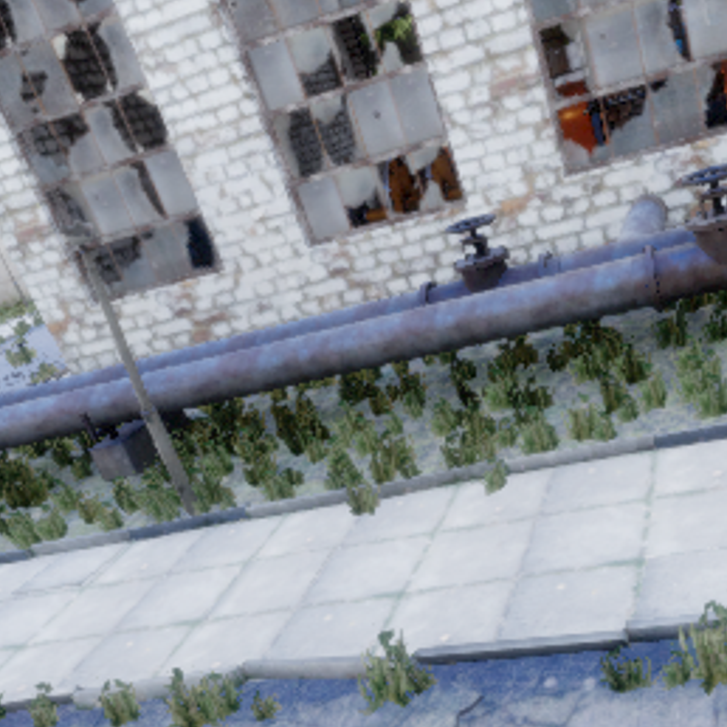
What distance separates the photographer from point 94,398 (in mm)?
13004

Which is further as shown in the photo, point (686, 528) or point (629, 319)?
point (629, 319)

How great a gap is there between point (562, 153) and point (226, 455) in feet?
22.7

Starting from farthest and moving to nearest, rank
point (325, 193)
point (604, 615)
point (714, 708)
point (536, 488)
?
point (325, 193), point (536, 488), point (604, 615), point (714, 708)

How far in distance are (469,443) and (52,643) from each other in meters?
4.51

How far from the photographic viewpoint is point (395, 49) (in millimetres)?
77417

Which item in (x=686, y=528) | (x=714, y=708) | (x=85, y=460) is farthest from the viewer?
(x=85, y=460)

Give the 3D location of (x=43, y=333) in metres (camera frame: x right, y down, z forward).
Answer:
(-10.48, -0.62, 33.40)

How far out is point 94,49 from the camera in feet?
70.5

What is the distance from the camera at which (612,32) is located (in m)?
29.5

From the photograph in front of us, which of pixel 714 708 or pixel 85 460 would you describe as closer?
pixel 714 708

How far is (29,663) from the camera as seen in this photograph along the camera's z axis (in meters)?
8.51

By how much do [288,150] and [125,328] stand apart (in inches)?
481

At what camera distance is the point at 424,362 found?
44.9ft

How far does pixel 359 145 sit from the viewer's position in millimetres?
33525

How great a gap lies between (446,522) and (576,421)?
176 centimetres

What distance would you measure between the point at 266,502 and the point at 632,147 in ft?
35.8

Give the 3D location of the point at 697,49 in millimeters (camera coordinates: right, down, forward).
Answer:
(17726, -16095, 48502)

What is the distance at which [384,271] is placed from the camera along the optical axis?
1573cm

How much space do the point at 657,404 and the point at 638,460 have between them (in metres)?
1.20

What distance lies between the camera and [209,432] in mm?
12990

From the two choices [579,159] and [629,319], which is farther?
[579,159]

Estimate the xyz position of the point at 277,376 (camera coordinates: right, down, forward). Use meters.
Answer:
(-1.00, 0.25, 11.86)
